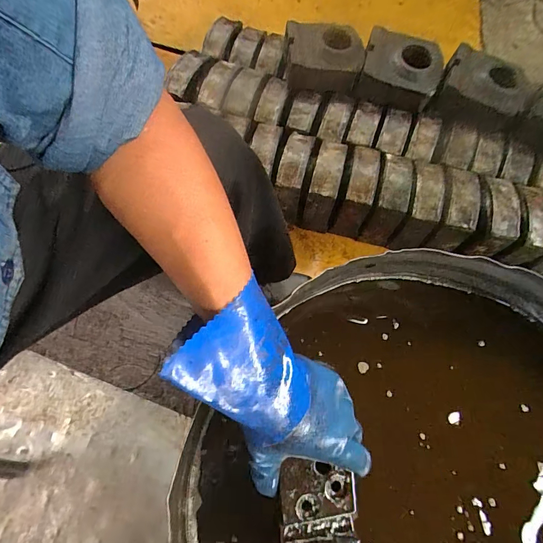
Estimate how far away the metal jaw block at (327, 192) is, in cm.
86.2
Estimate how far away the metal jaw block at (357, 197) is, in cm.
84.5
